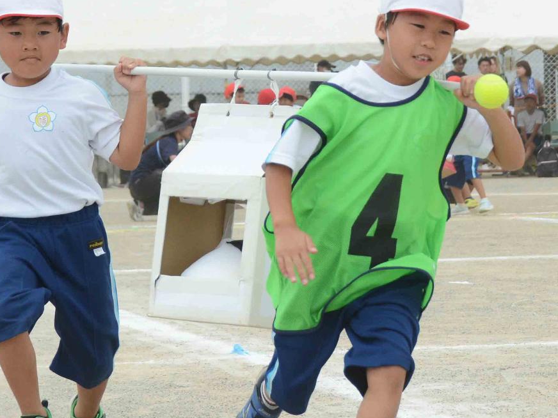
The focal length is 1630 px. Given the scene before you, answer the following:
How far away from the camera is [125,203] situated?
822 inches

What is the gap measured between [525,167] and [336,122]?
22252 mm

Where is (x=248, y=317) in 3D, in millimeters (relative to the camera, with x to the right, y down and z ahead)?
(-97, 345, 5212)

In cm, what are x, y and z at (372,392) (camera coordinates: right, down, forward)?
(26, 51, 459)

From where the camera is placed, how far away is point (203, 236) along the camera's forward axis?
18.5ft

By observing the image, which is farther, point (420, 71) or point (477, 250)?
point (477, 250)

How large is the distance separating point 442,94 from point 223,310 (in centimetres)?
105

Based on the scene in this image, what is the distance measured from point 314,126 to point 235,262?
93cm

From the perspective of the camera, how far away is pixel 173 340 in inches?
334

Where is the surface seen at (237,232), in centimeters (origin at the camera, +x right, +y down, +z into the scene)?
(-44, 25, 1712)

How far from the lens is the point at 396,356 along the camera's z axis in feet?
15.0

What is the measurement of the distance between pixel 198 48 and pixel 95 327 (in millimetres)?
20275

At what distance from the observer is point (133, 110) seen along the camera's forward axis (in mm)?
5210

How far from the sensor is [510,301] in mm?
9812

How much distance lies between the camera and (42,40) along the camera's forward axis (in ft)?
17.2

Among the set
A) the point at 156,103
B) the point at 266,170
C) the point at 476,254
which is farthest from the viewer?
the point at 156,103

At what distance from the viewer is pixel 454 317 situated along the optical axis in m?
9.07

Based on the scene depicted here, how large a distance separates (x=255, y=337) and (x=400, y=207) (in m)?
3.89

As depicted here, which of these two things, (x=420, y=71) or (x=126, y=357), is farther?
(x=126, y=357)

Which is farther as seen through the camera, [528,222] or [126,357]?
[528,222]

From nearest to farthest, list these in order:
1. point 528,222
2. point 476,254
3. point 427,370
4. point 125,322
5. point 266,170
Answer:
point 266,170 → point 427,370 → point 125,322 → point 476,254 → point 528,222

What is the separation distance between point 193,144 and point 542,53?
22.2 meters

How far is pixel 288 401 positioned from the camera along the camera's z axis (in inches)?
191
